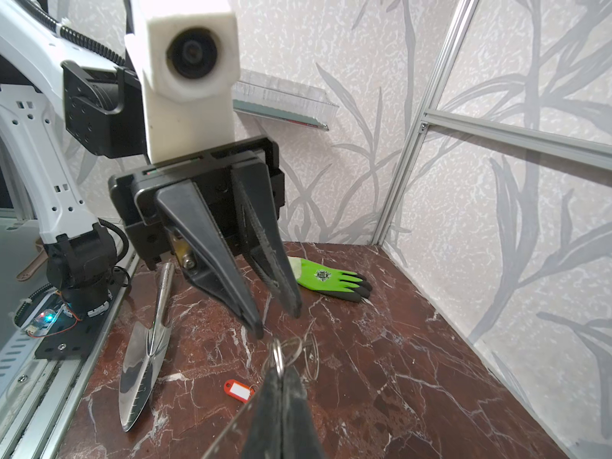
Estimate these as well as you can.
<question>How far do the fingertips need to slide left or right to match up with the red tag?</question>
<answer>left by 62 millimeters</answer>
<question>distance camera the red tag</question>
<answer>392 millimeters</answer>
